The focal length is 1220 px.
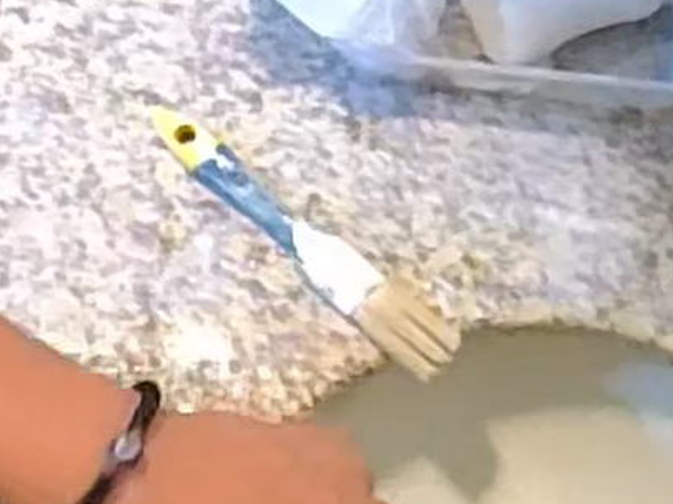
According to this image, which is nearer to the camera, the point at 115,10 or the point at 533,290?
the point at 533,290

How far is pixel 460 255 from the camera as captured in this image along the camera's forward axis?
53.7cm

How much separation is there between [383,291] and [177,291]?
0.301ft

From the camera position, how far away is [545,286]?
53.4cm

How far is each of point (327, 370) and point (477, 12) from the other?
0.594ft

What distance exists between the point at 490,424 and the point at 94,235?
205mm

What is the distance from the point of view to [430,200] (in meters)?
0.55

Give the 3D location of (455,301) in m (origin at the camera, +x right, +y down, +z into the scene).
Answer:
(0.052, 0.022, 0.529)

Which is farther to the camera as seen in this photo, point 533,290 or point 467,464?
point 467,464

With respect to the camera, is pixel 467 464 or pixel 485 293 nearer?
pixel 485 293

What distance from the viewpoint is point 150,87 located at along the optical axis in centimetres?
58.1

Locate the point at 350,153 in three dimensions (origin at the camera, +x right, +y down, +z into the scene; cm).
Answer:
(0.7, -4.5, 56.0)

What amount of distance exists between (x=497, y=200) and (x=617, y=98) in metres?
0.08

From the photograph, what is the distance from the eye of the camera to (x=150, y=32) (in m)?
0.59

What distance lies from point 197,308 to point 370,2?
0.496 ft

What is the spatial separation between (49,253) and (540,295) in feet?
0.71

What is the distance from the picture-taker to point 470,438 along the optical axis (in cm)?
59.0

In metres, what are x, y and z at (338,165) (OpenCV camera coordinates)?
(0.002, -0.039, 0.560)

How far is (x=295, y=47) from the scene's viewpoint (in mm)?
583

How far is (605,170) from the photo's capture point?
550 millimetres

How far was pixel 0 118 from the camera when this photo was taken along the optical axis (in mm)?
580
